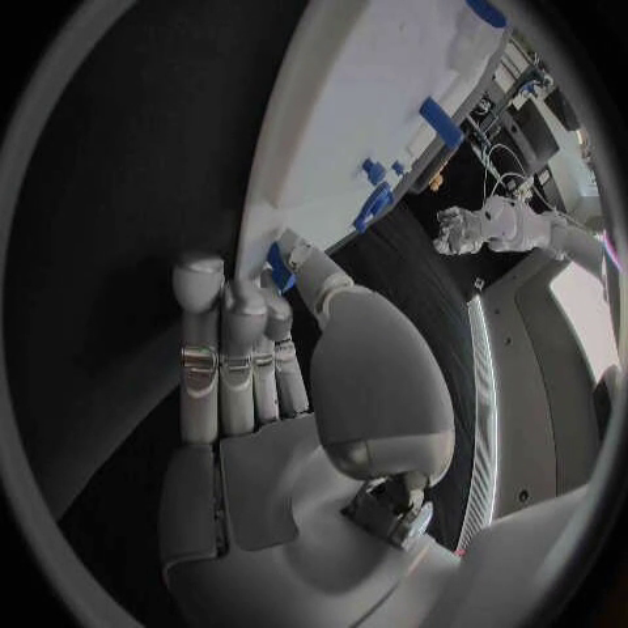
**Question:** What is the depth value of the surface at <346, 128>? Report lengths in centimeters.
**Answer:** Approximately 6.6 cm.

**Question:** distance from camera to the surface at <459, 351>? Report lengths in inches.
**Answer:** Approximately 57.5 in.

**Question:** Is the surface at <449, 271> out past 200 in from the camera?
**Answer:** Nope.

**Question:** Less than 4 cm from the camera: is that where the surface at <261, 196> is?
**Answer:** Nope.

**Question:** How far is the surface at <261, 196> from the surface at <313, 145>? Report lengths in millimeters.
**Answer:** Approximately 34 mm.

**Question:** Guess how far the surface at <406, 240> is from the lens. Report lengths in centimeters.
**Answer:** Approximately 161.3 cm.

